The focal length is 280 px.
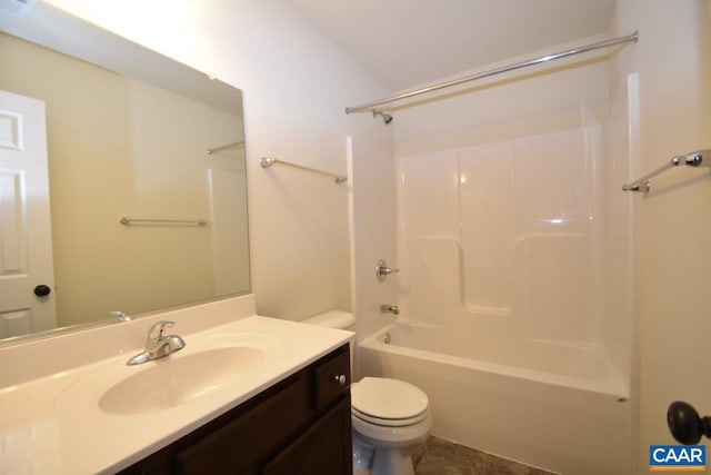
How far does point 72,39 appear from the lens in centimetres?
81

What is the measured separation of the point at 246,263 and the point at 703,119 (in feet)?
5.11

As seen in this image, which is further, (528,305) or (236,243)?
(528,305)

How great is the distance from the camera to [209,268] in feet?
3.73

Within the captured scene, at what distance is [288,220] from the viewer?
1.46 meters

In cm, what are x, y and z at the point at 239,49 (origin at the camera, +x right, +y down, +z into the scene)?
(-52, -84, 124)

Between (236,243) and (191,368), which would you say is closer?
(191,368)

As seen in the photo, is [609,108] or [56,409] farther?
[609,108]

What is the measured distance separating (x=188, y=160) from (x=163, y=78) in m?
0.29

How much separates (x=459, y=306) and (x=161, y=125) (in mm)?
2185

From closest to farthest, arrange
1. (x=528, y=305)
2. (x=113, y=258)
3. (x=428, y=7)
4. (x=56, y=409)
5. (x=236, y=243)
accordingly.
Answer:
(x=56, y=409), (x=113, y=258), (x=236, y=243), (x=428, y=7), (x=528, y=305)

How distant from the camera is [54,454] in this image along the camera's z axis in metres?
0.44

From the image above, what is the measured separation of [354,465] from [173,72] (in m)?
1.86

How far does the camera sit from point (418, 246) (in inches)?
94.7

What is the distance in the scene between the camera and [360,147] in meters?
1.94

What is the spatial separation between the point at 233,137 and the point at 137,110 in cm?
35

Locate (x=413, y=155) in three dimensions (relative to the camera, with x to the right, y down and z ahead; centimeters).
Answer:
(51, -71, 241)

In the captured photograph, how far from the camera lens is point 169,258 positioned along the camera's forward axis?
1019 mm

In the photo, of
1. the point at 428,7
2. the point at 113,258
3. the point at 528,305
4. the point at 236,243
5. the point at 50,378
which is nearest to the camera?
the point at 50,378

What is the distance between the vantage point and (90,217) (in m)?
0.84

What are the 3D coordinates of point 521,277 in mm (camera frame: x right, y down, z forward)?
(1218, 293, 2039)

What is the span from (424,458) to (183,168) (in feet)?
6.09

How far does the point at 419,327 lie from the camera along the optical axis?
234 centimetres
